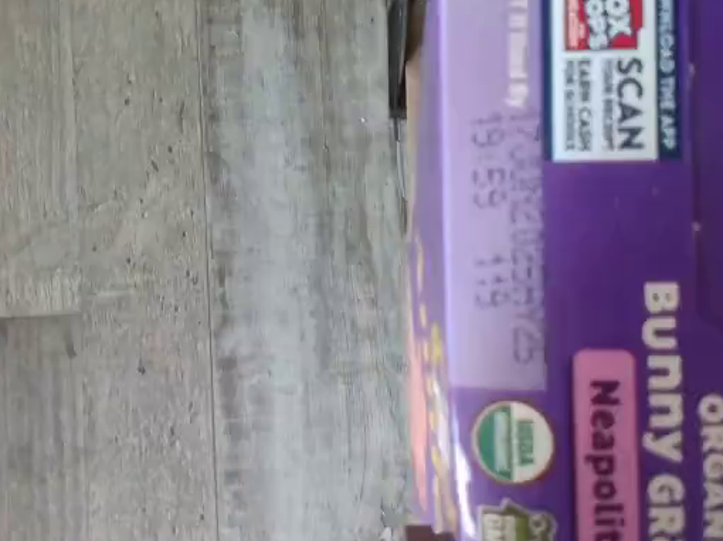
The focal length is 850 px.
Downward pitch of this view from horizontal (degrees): 89
